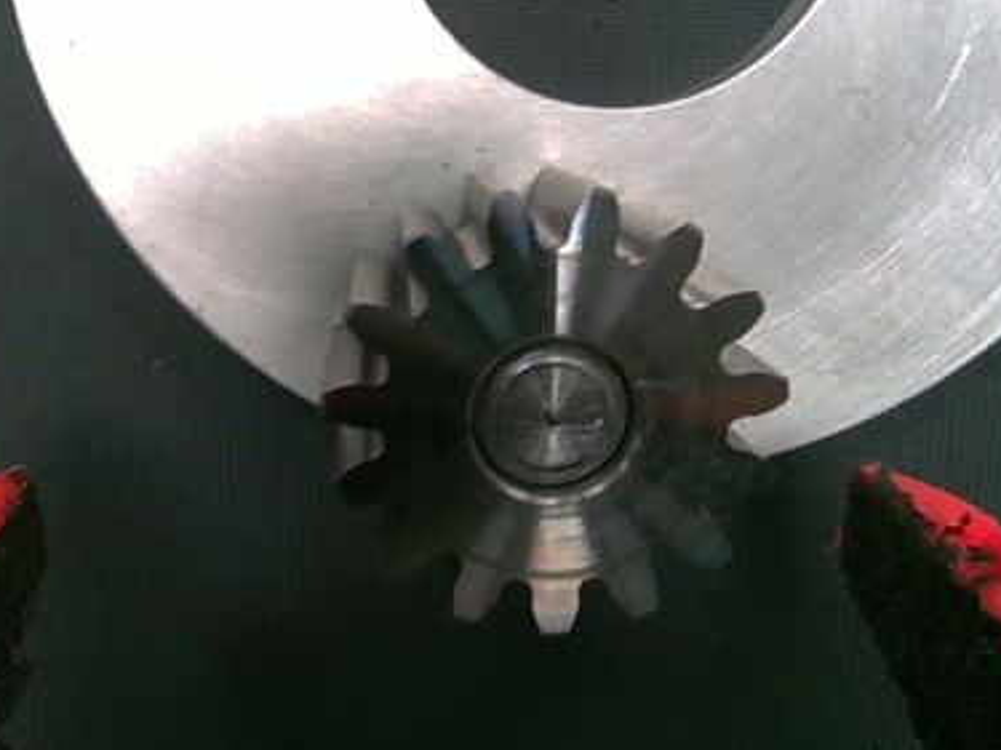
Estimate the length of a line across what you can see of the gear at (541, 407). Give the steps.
True span ≈ 4.1 cm
Edge pixels: (339, 326), (748, 490)
Span in pixels = √((748 − 339)² + (490 − 326)²) = 441 px
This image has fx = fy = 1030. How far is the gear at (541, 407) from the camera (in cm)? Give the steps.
Depth = focal length × true span ÷ span in pixels = 1030 × 4.1 ÷ 441 = 9.6 cm
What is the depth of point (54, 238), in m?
0.13
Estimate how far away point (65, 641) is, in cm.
13.6
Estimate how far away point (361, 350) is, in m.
0.10
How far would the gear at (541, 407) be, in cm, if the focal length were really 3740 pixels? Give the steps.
Depth = focal length × true span ÷ span in pixels = 3740 × 4.1 ÷ 441 = 34.8 cm
